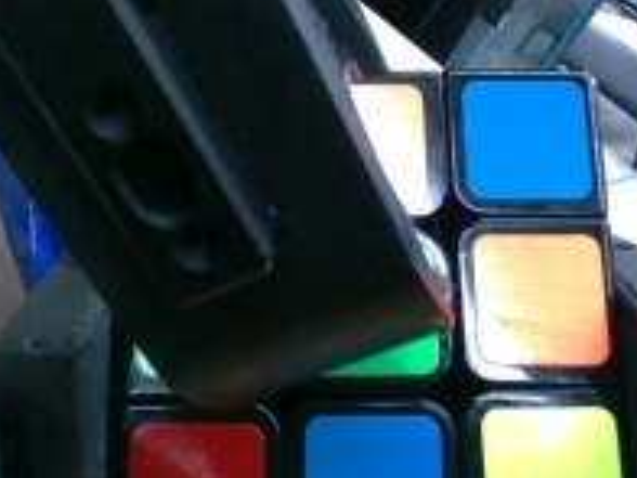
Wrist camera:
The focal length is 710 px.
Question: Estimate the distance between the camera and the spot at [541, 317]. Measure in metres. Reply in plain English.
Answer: Somewhere near 0.082 m.

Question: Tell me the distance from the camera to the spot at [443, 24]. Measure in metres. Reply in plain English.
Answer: Estimated at 1.467 m.

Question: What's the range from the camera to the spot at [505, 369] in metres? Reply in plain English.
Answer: Roughly 0.081 m from the viewpoint.

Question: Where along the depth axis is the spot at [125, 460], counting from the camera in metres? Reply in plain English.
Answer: Roughly 0.077 m from the viewpoint.

